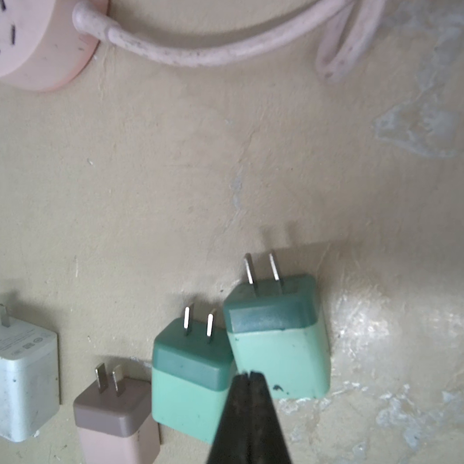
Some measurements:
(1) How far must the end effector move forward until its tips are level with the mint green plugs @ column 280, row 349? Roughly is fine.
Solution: About 3 centimetres.
